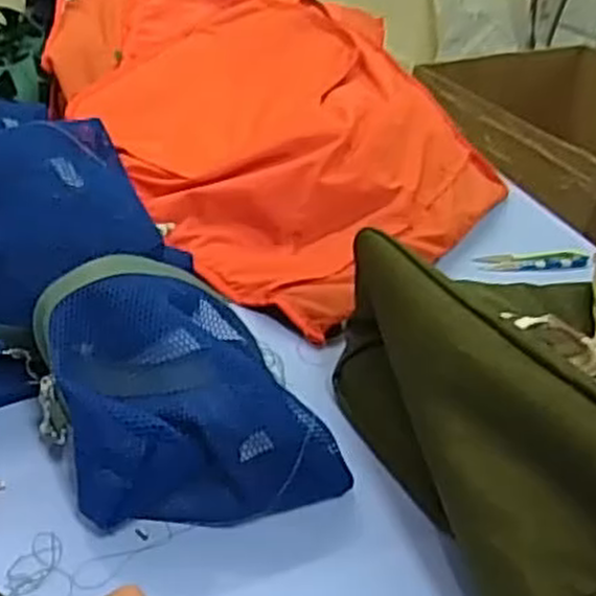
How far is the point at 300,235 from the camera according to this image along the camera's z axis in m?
0.81

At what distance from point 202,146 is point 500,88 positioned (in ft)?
4.91

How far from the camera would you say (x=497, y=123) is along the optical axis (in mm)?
1699

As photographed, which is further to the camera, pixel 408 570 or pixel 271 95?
pixel 271 95

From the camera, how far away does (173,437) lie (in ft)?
1.56

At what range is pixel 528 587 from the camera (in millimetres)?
443

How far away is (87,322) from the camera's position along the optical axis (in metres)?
0.52

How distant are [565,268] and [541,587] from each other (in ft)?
1.68

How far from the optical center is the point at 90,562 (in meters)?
0.47

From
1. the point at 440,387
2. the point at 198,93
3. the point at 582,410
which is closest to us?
the point at 582,410

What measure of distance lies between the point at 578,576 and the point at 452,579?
10.0 centimetres

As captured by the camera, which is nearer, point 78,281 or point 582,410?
point 582,410

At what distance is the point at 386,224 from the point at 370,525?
366 millimetres

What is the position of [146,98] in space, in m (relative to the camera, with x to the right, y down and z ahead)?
(-0.165, -0.211, 0.897)

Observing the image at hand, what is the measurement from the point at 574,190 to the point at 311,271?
908mm

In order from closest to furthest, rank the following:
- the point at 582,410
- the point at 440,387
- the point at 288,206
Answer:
1. the point at 582,410
2. the point at 440,387
3. the point at 288,206

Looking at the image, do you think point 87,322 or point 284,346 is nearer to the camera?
point 87,322

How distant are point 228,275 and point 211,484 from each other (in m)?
0.31

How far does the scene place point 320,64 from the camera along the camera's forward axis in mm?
969

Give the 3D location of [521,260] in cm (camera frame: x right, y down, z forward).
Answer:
(22.3, -3.3, 89.4)

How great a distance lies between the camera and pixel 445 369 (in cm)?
51.0

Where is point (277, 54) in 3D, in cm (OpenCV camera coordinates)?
(-2.8, -27.1, 97.7)

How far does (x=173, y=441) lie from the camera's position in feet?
1.56
